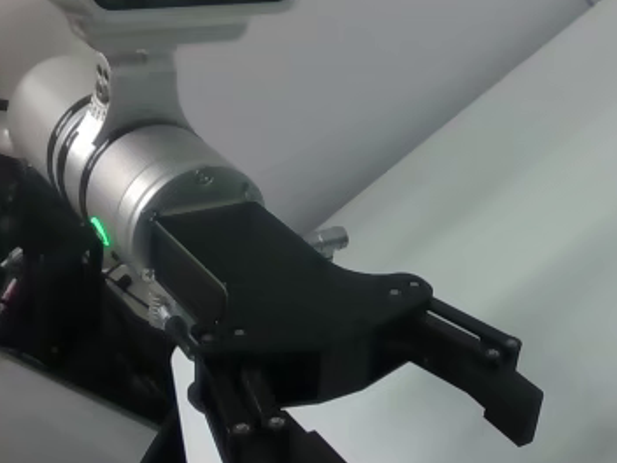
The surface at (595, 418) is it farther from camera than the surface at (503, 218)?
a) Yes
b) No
b
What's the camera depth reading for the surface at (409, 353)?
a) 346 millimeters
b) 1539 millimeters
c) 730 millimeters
a
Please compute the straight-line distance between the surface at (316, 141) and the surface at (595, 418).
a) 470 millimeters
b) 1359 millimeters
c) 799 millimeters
a
